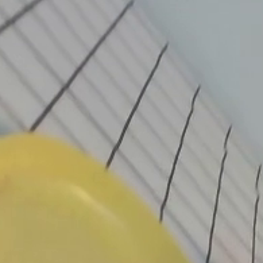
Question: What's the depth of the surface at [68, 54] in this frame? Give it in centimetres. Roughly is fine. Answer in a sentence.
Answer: The depth of the surface at [68, 54] is 55 cm.

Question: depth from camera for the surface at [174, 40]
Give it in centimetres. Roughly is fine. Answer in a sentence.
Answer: The range from the camera to the surface at [174, 40] is 75 cm.

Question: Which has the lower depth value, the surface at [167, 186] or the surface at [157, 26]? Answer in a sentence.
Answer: Between the surface at [167, 186] and the surface at [157, 26], the lens is nearest to the surface at [167, 186].

